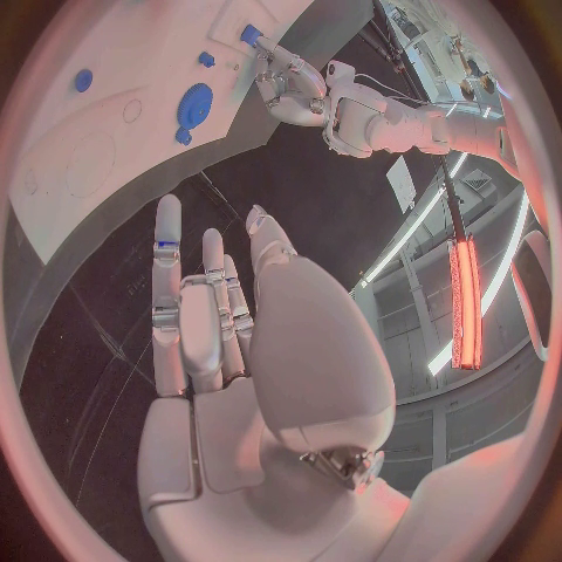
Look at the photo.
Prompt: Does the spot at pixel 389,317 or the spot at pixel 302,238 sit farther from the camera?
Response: The spot at pixel 389,317.

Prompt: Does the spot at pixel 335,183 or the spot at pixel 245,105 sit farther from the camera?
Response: The spot at pixel 335,183.

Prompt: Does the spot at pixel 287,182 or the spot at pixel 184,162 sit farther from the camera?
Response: The spot at pixel 287,182.

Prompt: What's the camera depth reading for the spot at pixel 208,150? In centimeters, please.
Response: 29.9 centimeters.

